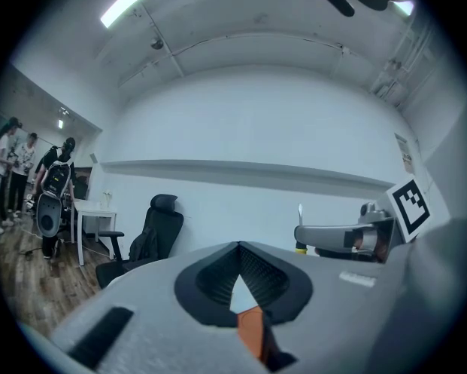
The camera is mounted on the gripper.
depth of the spot at pixel (318,158)
In mm, please. Digits only.
=> 725
how far away is the spot at pixel (257,228) from the camera in this shot
In mm, please. Digits only.
=> 852
Work out how far the spot at pixel (278,128) is from the camera's viewpoint. In mm, please. Digits only.
=> 833
